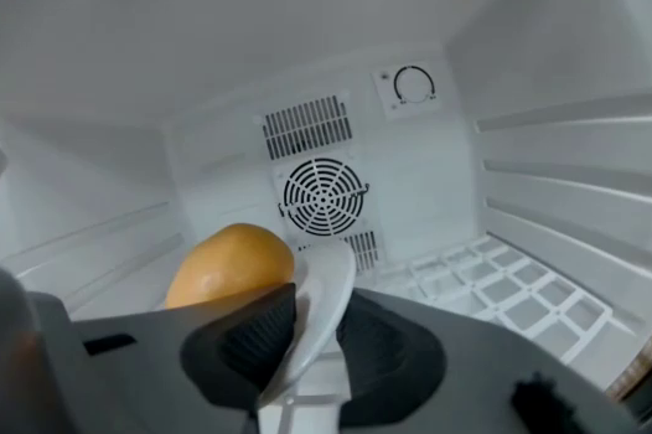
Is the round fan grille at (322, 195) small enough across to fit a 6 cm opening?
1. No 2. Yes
1. No
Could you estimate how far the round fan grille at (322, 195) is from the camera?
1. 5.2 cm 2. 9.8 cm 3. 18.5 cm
3. 18.5 cm
